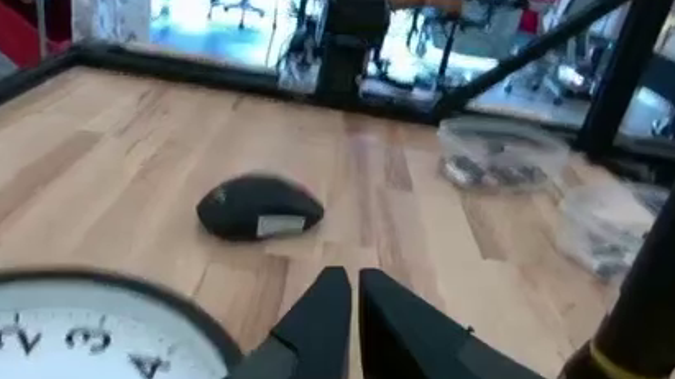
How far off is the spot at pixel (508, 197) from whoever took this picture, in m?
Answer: Approx. 0.605 m.
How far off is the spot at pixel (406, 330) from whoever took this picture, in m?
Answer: Approx. 0.076 m.
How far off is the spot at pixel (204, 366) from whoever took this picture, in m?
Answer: Approx. 0.259 m.
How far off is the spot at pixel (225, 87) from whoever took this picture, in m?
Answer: Approx. 0.773 m.
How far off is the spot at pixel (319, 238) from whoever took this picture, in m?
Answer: Approx. 0.447 m.
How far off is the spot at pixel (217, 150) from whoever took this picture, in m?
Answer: Approx. 0.574 m.
